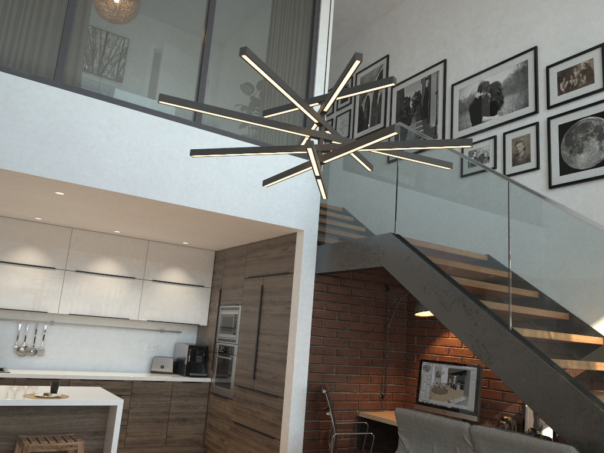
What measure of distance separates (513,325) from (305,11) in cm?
382

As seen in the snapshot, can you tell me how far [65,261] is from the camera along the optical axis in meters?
5.73

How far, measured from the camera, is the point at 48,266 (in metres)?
5.63

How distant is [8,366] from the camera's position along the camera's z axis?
18.3 feet

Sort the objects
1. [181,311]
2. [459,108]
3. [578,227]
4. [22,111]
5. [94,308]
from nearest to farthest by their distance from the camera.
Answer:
[578,227], [22,111], [459,108], [94,308], [181,311]

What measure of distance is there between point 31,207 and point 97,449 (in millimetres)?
2317

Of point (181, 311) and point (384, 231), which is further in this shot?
point (181, 311)

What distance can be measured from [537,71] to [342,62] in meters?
3.35

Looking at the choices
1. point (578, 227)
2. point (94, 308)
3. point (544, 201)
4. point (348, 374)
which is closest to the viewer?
point (578, 227)

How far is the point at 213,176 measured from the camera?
14.9ft

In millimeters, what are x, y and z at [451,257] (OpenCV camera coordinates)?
(1045, 216, 3656)

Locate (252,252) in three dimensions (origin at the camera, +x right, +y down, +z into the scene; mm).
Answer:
(-548, 285, 5819)

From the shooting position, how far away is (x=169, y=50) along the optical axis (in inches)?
178

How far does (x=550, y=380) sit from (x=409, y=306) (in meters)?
2.69

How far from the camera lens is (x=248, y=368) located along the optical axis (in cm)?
543

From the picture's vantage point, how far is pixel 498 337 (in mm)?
3176

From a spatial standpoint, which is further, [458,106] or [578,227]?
[458,106]

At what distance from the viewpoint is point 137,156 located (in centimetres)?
420

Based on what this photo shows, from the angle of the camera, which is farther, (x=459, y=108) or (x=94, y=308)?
(x=94, y=308)

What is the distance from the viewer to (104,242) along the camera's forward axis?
5981 mm

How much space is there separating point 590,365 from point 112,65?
3.96 metres

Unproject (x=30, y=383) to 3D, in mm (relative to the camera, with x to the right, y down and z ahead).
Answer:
(-2676, 1552, 5164)

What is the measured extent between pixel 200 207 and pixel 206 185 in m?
0.20
